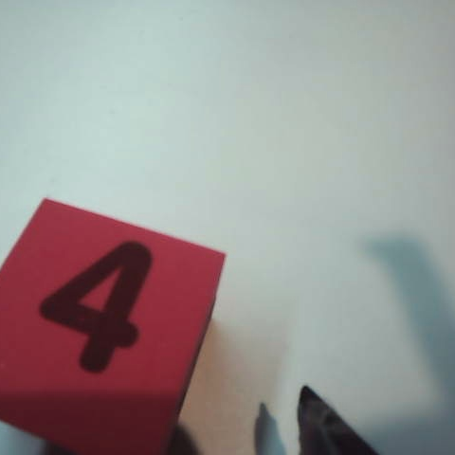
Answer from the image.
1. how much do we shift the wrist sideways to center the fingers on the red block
left by 8 millimeters
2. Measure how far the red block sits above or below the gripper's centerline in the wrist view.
up by 18 millimeters
